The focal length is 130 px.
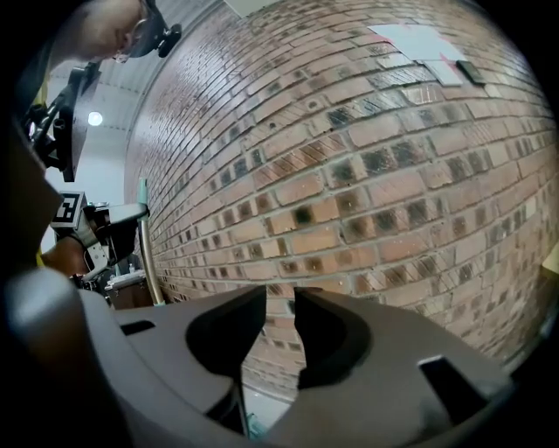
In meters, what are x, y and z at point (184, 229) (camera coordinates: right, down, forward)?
(-0.453, 0.033, 0.550)

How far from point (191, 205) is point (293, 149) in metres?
0.465

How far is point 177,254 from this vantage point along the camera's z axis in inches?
24.79

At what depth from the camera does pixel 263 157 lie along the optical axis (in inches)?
12.65

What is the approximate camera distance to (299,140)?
0.907 feet

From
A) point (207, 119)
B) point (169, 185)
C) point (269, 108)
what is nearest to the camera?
point (269, 108)

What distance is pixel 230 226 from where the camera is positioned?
40.0cm

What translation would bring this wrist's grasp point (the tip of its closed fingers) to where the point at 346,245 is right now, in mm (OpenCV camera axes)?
(148, -5, 154)

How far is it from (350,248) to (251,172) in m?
0.307

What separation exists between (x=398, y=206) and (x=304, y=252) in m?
0.225

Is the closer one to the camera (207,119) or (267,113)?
(267,113)

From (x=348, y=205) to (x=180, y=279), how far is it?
3.146 ft

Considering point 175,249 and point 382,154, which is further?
point 175,249

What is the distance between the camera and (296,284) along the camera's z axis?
322 mm

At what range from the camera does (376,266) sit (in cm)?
23.6

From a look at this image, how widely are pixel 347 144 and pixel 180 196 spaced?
27.11 inches

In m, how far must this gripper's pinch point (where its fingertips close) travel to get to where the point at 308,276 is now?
0.228

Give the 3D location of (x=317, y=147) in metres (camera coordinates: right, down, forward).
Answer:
(0.083, -0.165, 0.262)

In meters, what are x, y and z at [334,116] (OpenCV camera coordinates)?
(0.122, -0.235, 0.234)

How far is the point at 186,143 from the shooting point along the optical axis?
48.8 centimetres

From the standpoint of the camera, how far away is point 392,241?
0.717 ft

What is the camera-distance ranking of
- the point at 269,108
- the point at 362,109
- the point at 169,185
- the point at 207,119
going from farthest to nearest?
1. the point at 169,185
2. the point at 207,119
3. the point at 269,108
4. the point at 362,109

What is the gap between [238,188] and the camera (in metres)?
0.368

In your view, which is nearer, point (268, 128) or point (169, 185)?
point (268, 128)

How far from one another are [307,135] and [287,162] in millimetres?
79

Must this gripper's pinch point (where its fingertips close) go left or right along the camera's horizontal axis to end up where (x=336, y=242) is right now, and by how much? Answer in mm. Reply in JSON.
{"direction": "right", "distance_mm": 129}

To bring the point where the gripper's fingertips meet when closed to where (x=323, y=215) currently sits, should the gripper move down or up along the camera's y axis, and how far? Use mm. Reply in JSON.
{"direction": "up", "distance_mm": 68}
